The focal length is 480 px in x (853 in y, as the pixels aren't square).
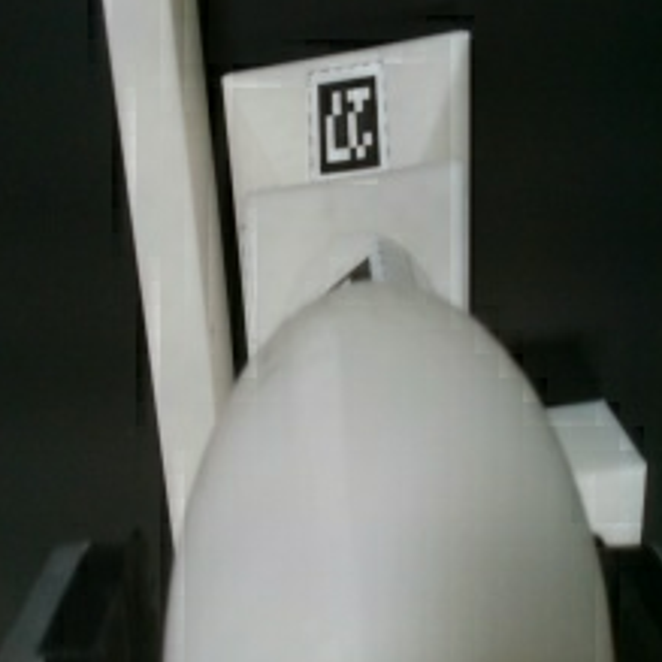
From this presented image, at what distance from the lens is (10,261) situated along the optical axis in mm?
189

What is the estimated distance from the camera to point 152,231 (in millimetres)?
157

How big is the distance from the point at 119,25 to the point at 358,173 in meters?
0.077

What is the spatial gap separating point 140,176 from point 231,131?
3.3 centimetres

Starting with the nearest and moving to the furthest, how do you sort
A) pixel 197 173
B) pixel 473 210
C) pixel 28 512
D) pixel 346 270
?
pixel 346 270
pixel 197 173
pixel 473 210
pixel 28 512

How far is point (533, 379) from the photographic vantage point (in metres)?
0.196

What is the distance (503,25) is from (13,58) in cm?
17.8

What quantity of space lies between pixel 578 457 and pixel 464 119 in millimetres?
83

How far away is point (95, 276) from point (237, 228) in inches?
2.33

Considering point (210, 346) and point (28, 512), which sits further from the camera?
point (28, 512)

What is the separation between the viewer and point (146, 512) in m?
0.210

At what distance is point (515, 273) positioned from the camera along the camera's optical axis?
7.39 inches

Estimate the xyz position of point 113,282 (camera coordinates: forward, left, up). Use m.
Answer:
(0.191, 0.086, 0.011)

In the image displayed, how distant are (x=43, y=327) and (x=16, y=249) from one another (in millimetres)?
20

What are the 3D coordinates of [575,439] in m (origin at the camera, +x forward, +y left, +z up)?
(0.185, -0.095, -0.024)

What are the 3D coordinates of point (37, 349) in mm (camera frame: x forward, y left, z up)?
(196, 119, -4)

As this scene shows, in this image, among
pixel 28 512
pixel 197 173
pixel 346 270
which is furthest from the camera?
pixel 28 512

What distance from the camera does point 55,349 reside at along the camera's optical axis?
19.6cm

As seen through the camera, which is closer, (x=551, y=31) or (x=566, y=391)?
(x=551, y=31)

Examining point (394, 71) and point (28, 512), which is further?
point (28, 512)

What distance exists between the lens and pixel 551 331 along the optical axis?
192 millimetres

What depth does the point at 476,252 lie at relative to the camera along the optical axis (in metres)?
0.186

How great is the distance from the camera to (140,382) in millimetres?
198
